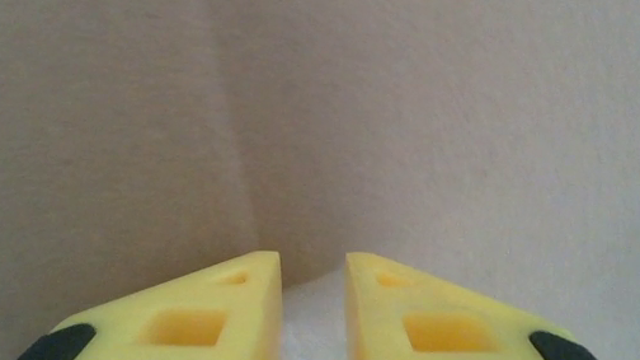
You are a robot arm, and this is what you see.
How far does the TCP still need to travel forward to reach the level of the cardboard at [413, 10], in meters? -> around 0.033 meters
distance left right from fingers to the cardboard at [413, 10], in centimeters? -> right 2.0 centimeters
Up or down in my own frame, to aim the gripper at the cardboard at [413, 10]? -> up
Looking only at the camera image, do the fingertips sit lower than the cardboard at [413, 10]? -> yes
